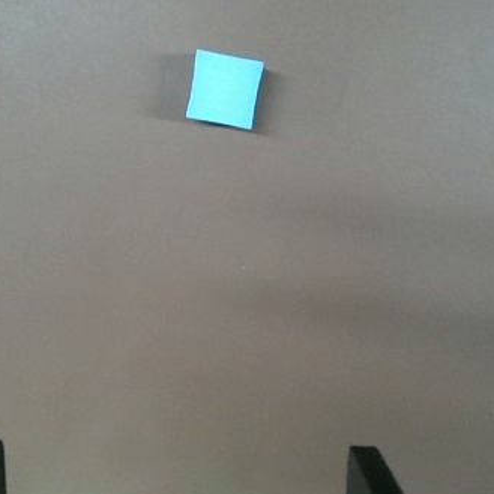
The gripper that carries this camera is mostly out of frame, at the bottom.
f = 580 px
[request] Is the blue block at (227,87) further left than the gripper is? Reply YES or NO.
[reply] NO.
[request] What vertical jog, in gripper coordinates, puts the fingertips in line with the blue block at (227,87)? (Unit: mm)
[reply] 182 millimeters up.
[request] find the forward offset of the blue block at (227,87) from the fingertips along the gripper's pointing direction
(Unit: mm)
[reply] Roughly 369 millimeters.
